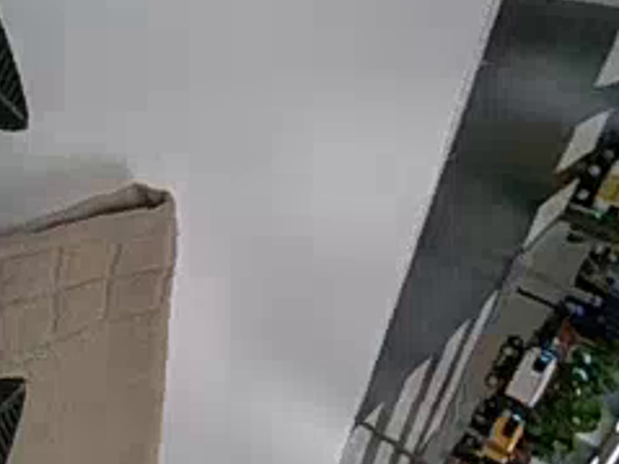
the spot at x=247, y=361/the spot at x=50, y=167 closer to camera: The spot at x=50, y=167
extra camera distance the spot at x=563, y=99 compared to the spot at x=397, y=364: 0.776 m
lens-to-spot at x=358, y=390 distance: 0.759 m
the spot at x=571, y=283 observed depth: 7.620 m
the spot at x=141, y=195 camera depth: 0.285 m
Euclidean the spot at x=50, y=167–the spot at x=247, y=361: 0.278 m
